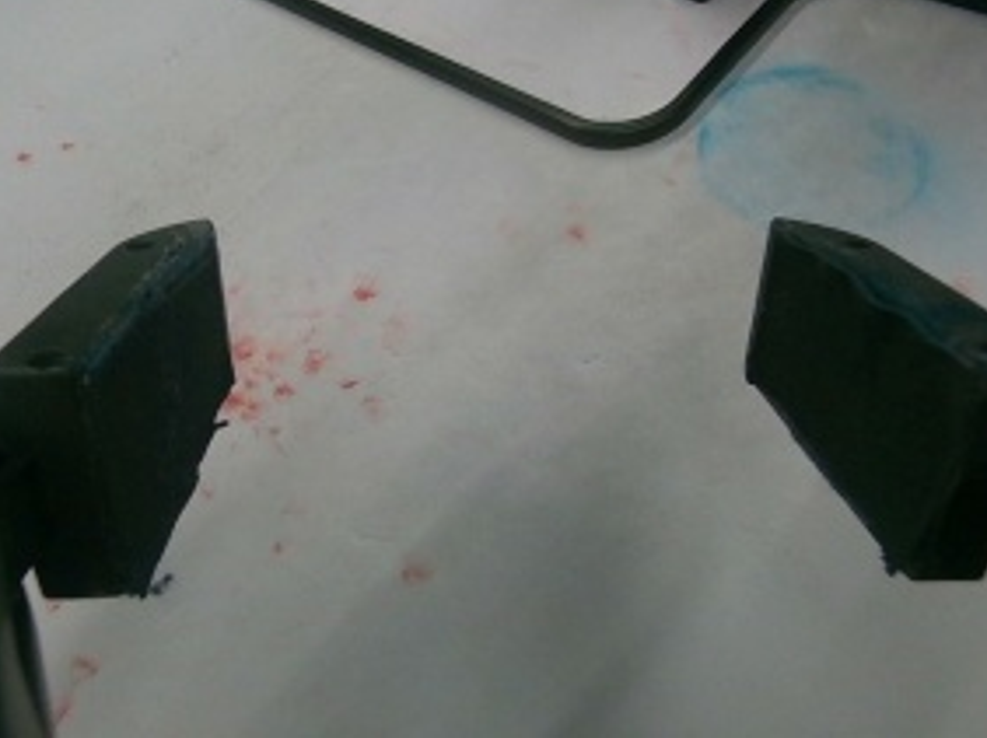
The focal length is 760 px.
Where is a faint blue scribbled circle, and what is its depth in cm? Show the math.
Position in the image: (813, 145)
Opposite edges: (698, 135), (921, 148)
Apparent size = √((921 - 698)² + (148 - 135)²) = 223 px
Physical size ≈ 4.4 cm
Distance from the camera = focal length × physical size / apparent size = 760 × 4.4 / 223 = 15.0 cm
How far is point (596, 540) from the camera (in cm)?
12.3
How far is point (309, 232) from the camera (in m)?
0.169
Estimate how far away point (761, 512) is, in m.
0.121
